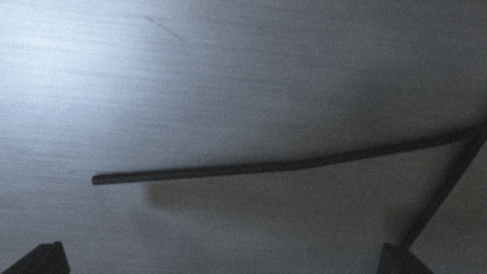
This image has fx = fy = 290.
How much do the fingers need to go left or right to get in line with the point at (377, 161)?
6.4 centimeters right.

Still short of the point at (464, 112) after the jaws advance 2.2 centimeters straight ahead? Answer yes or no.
Yes.

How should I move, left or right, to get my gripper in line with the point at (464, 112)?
Right.

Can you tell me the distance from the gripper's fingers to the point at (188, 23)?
~7.9 centimeters.

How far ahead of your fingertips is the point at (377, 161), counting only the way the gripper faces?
~4.0 centimeters.

